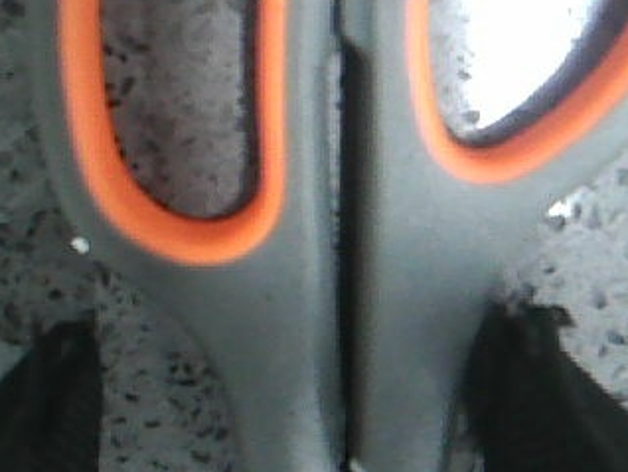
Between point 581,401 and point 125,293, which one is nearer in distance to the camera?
point 581,401

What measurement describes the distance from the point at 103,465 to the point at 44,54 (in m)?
0.056

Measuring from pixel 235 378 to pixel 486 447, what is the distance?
3.2 centimetres

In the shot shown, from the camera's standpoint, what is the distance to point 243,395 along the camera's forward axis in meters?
0.125

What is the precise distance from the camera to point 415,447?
12.8cm

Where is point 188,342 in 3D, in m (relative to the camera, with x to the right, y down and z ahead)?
(-0.016, 0.014, 0.130)

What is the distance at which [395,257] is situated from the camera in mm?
120

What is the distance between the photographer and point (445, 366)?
4.93 inches

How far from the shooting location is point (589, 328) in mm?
130

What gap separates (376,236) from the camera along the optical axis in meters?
0.119

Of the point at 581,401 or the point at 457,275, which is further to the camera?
the point at 457,275

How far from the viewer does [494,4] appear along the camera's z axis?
0.119m

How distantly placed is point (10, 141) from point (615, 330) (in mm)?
81

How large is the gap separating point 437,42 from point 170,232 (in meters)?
0.041

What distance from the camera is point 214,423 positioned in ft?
0.436

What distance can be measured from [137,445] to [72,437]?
3.1cm

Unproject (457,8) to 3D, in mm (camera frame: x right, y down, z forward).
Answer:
(18, -28, 119)

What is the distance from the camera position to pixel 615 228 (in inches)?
4.98

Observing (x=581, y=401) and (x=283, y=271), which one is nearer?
(x=581, y=401)

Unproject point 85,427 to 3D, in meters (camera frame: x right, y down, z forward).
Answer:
(-0.025, 0.021, 0.109)
